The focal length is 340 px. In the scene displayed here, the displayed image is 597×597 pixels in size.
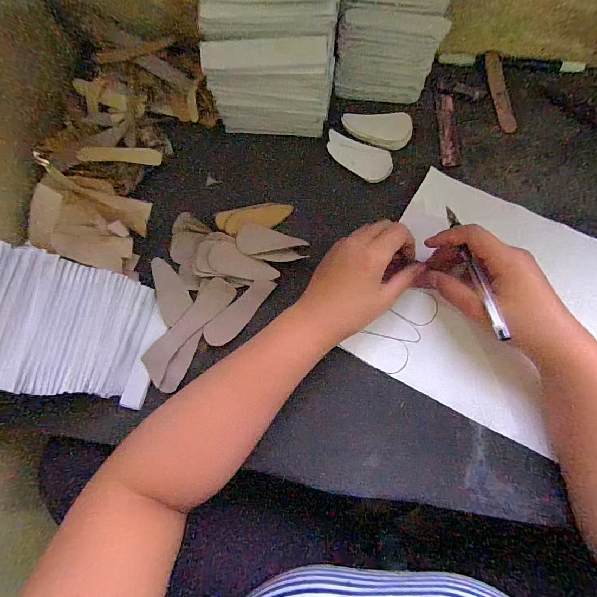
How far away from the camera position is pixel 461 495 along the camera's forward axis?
29.9 centimetres

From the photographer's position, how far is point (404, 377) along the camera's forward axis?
31.9 cm

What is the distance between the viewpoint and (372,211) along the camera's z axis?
0.35m

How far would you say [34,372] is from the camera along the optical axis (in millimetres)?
262

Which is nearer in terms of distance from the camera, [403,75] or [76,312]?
[76,312]

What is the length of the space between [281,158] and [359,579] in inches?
15.02

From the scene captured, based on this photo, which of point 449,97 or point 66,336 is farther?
point 449,97

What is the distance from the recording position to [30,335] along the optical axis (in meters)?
0.26

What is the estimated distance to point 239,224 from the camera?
34.8cm

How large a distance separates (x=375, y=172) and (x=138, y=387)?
1.069ft

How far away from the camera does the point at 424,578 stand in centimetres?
25.1

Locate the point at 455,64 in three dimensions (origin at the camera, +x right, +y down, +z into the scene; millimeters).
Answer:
(167, -249, 362)

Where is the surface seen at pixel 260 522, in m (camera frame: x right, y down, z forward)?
(-0.033, 0.196, 0.298)

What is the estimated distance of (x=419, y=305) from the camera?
32.9 cm

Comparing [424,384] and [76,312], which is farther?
[424,384]

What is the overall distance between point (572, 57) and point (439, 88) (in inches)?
5.33

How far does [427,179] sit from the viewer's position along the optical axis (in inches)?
13.57

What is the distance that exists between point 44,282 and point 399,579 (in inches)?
13.81

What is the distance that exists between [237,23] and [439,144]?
0.22 metres

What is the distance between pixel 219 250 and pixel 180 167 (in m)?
0.11

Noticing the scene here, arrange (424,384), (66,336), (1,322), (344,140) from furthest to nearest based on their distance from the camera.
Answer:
(344,140) > (424,384) > (66,336) > (1,322)

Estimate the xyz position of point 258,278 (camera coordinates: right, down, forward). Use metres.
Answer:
(-0.039, -0.020, 0.337)

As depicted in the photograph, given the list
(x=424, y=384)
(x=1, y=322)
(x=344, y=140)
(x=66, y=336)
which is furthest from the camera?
(x=344, y=140)
